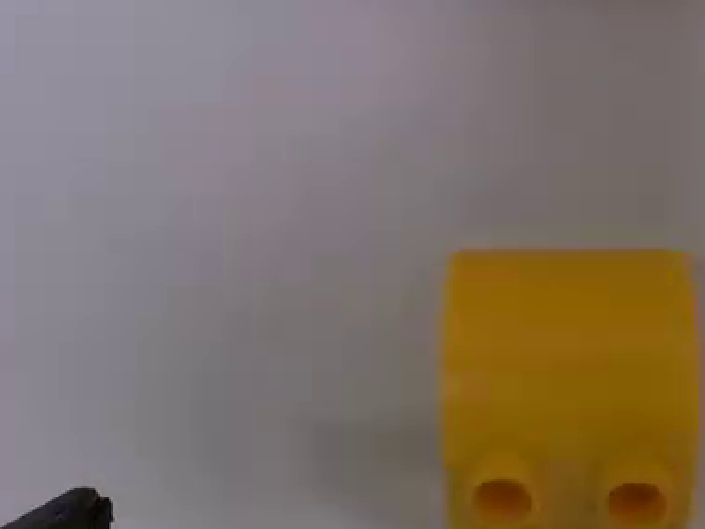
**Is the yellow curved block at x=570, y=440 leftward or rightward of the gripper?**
right

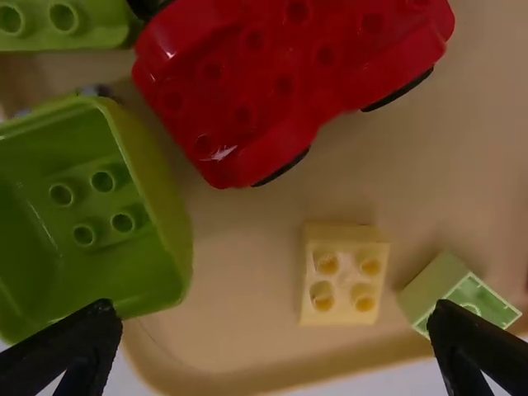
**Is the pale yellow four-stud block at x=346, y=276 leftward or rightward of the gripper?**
right

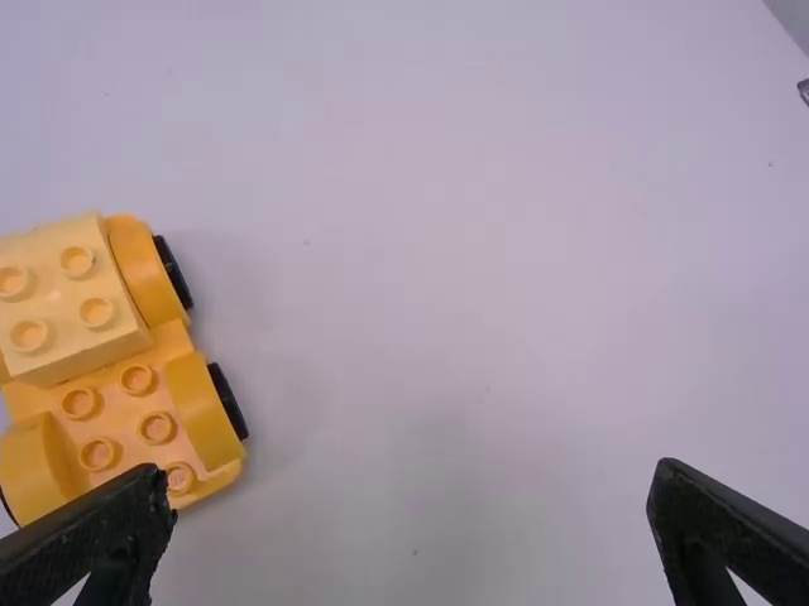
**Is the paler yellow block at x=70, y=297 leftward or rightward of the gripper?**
left

